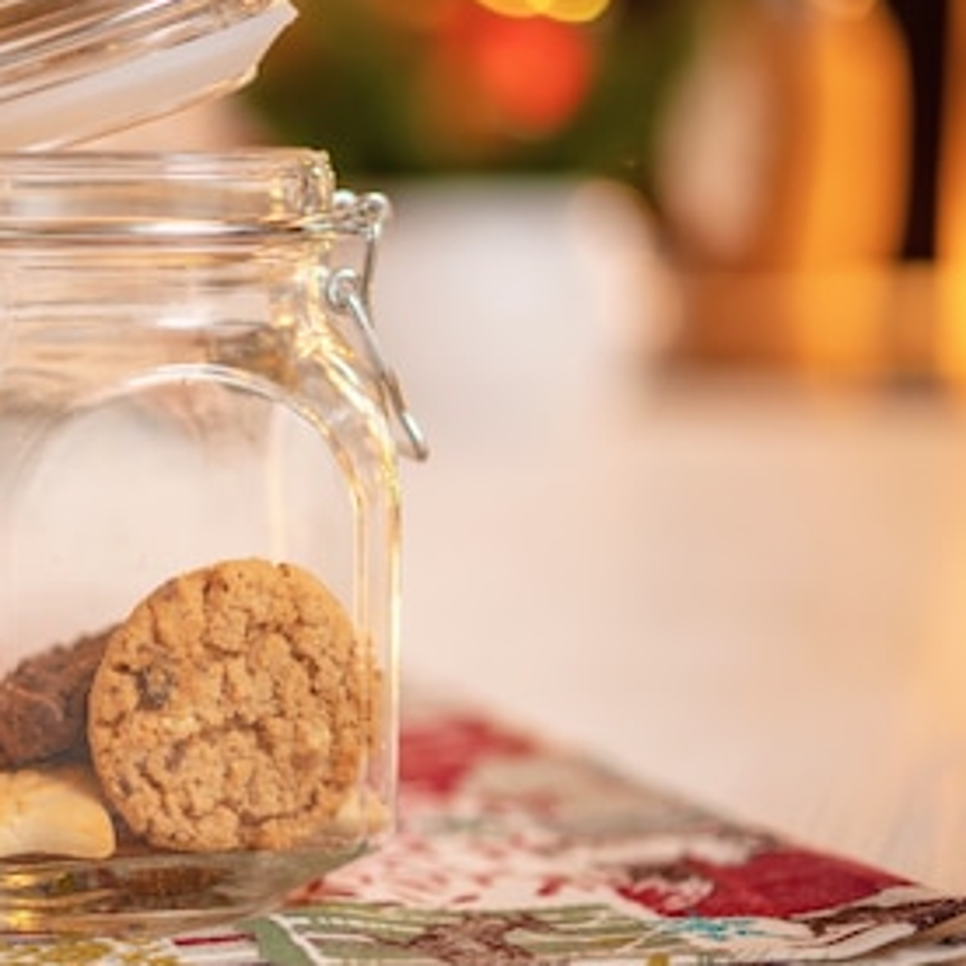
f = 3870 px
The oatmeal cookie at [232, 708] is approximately 6 cm in width.
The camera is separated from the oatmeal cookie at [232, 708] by 77 cm.
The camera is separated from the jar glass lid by 78 cm.
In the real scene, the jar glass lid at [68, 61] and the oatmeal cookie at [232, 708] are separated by 13 cm, point to point.
